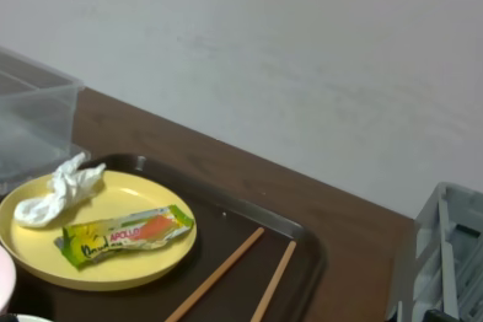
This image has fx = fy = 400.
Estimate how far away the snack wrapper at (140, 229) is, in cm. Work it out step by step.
Real size ≈ 13.0 cm
Edge pixels: (61, 250), (190, 217)
Size in pixels = sqrt((190 - 61)^2 + (250 - 217)^2) = 133 px
Depth = focal length * real size / size in pixels = 400 * 13.0 / 133 = 39.1 cm
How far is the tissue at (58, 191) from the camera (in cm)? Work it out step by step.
Real size ≈ 3.4 cm
Edge pixels: (49, 180), (72, 206)
Size in pixels = sqrt((72 - 49)^2 + (206 - 180)^2) = 35 px
Depth = focal length * real size / size in pixels = 400 * 3.4 / 35 = 38.9 cm
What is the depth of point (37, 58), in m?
0.805
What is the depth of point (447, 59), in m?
0.485
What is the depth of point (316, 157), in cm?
60.5
